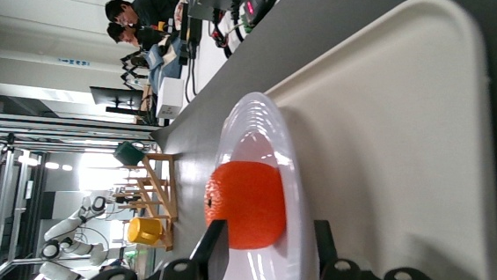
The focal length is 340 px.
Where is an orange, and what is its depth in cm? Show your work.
Pixel: (243, 189)
Endpoints: (244, 161), (244, 248)
Apparent span = 248 - 161 = 87 px
Actual span ~ 6.1 cm
Distance = focal length * actual span / apparent span = 340 * 6.1 / 87 = 23.8 cm
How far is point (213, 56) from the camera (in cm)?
69.9
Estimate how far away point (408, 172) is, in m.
0.161
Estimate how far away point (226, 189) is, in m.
0.230
